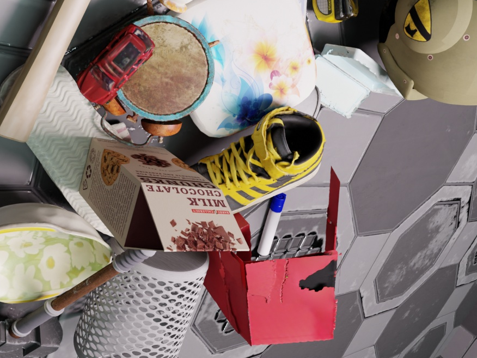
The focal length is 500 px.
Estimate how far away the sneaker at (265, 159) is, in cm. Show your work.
Edges: (222, 192), (319, 124)
True size parallel to the image plane ≈ 15.9 cm
Apparent size = √((319 - 222)² + (192 - 124)²) = 118 px
Depth = focal length × true size / apparent size = 500 × 15.9 / 118 = 67.4 cm
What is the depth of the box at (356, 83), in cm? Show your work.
Edges: (319, 93), (400, 93)
True size parallel to the image plane ≈ 13.5 cm
Apparent size = 400 - 319 = 81 px
Depth = focal length × true size / apparent size = 500 × 13.5 / 81 = 83.3 cm
